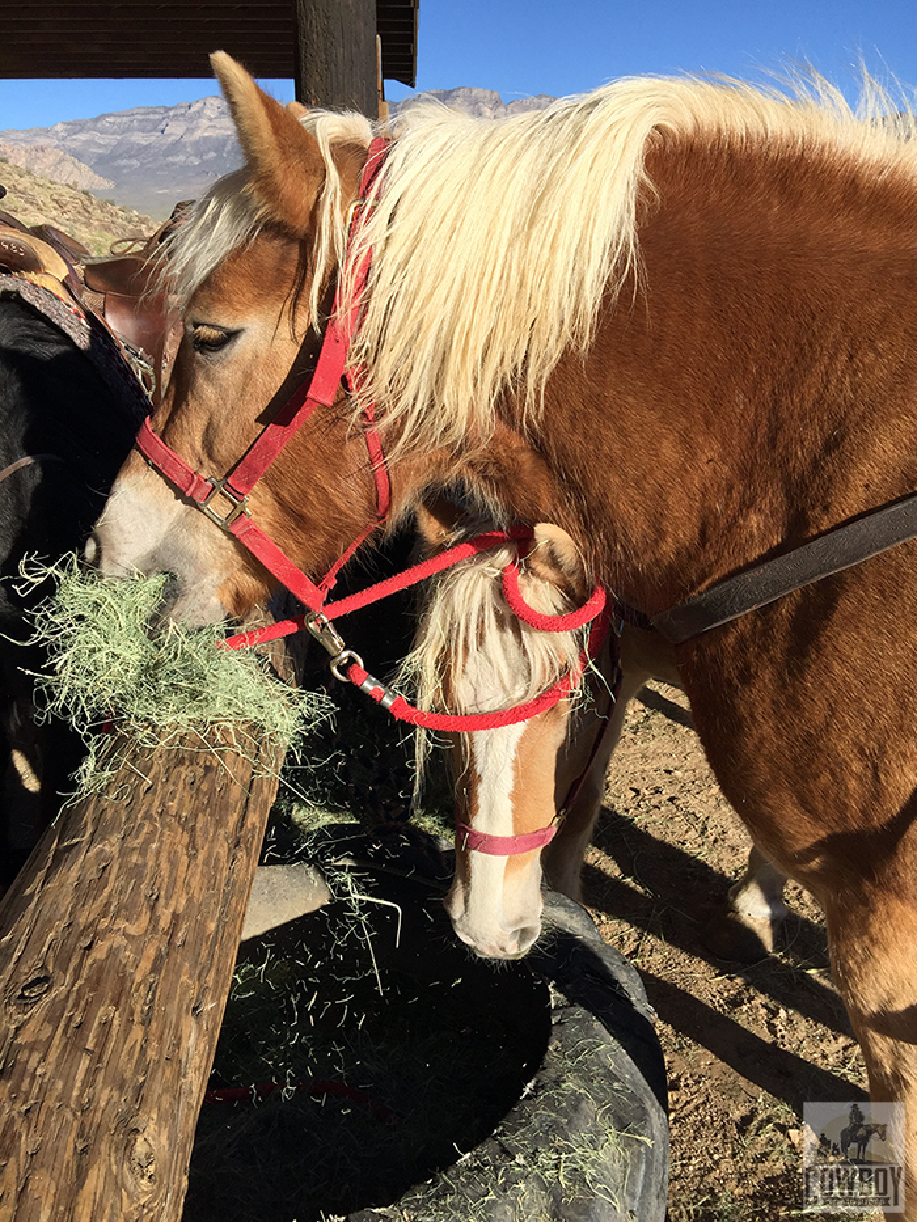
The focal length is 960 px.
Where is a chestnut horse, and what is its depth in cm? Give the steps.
Pixel: (539, 745)
Opposite edges: (440, 502), (719, 954)
Size in pixels = √((719 − 440)² + (954 − 502)²) = 531 px
Real size ≈ 69.6 cm
Depth = focal length × real size ÷ size in pixels = 960 × 69.6 ÷ 531 = 125.8 cm
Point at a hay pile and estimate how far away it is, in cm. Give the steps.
Pixel: (151, 673)
Opposite edges: (17, 587), (295, 736)
Size in pixels = √((295 − 17)² + (736 − 587)²) = 315 px
Real size ≈ 36.4 cm
Depth = focal length × real size ÷ size in pixels = 960 × 36.4 ÷ 315 = 110.9 cm
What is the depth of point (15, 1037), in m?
0.75
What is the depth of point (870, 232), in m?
0.88
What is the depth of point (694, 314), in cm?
90.0
